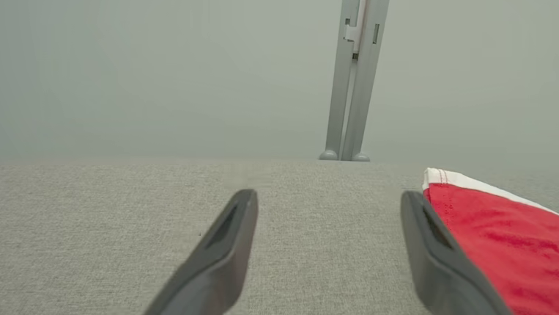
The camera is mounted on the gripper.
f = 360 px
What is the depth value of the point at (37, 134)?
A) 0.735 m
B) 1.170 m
A
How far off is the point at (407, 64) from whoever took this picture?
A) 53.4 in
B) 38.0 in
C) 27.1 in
C
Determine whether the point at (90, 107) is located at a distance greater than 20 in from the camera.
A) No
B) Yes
B
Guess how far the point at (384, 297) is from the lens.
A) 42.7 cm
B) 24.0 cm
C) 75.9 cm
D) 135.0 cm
B
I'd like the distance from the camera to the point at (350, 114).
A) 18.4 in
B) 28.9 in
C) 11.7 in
B
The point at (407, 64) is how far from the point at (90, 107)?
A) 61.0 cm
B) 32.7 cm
A
